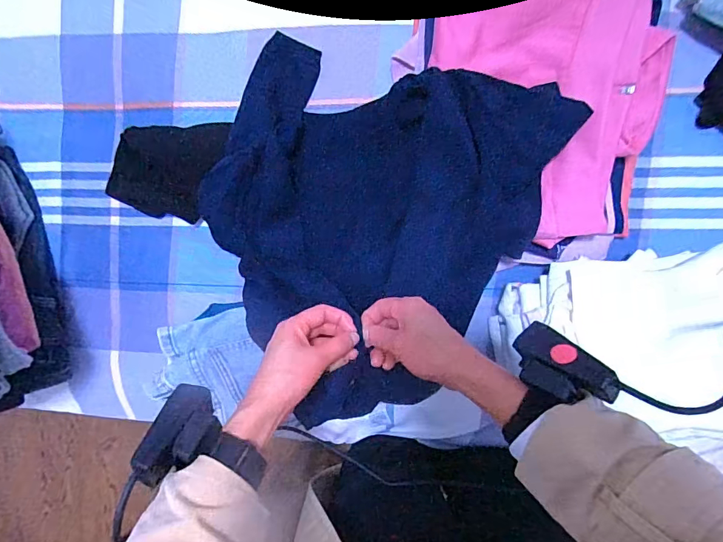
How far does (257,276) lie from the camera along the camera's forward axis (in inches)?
21.46

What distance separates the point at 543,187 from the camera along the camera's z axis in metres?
0.475

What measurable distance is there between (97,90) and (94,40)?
0.208 ft

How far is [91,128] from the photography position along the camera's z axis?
61.1 cm

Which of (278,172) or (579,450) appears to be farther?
(278,172)

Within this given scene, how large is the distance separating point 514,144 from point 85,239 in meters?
0.594

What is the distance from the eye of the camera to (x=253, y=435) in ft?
1.071

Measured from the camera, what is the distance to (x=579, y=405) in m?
0.283

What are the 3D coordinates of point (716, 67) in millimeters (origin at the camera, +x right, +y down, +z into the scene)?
(406, -232, 489)

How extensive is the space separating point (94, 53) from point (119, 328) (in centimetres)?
38.6

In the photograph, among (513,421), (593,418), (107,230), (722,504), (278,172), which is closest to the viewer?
(722,504)

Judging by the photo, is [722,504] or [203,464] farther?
[203,464]

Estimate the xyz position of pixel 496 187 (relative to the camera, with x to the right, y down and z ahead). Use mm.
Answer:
(152, -94, 482)

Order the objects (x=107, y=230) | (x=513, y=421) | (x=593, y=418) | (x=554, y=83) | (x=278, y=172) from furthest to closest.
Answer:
(x=107, y=230)
(x=278, y=172)
(x=554, y=83)
(x=513, y=421)
(x=593, y=418)

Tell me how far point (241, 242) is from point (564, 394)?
1.332 ft

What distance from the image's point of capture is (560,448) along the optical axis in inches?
10.64

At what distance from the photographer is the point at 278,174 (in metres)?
0.533

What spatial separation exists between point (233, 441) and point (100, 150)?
1.657ft

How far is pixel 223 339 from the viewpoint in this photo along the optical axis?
55.1 cm

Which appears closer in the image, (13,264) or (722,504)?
(722,504)

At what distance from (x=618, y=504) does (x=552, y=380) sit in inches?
3.07

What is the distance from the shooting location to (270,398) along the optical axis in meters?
0.342

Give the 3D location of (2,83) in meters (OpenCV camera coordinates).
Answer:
(-0.517, -0.270, 0.616)
